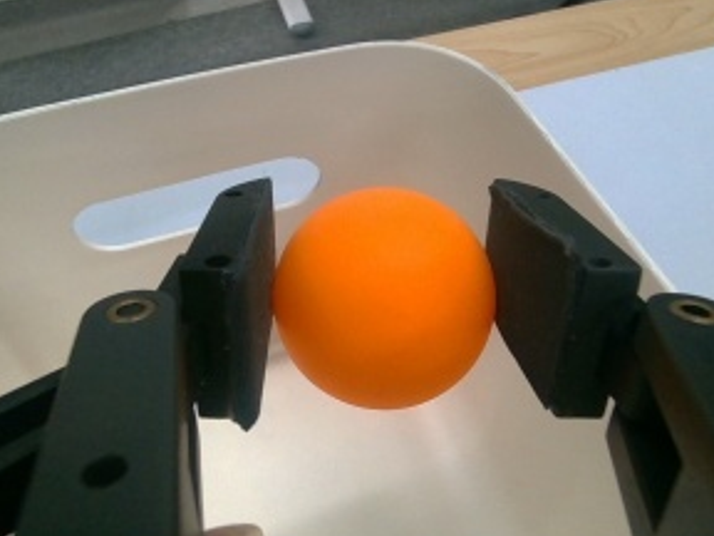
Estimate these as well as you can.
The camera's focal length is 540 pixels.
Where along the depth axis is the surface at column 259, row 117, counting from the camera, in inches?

6.4 inches

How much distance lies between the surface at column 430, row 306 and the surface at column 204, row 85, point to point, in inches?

3.7 inches

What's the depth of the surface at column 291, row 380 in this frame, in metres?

0.250 metres

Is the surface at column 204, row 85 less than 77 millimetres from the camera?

Nope

